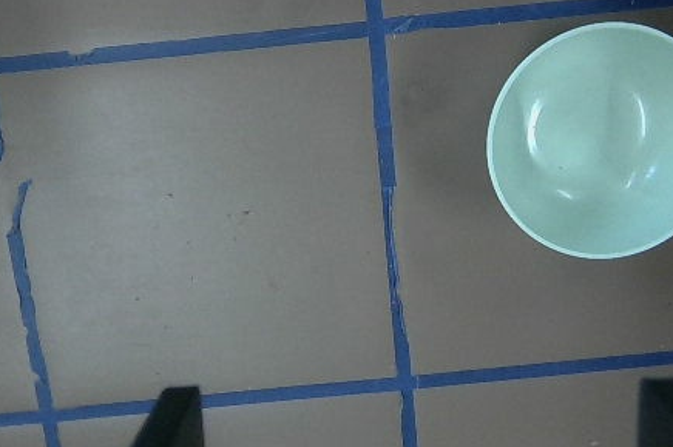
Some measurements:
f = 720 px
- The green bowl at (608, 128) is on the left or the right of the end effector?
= right
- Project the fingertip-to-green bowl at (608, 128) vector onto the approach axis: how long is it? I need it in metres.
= 0.300
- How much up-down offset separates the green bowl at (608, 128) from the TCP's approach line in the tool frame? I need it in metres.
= up by 0.032
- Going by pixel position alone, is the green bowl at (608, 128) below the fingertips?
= no
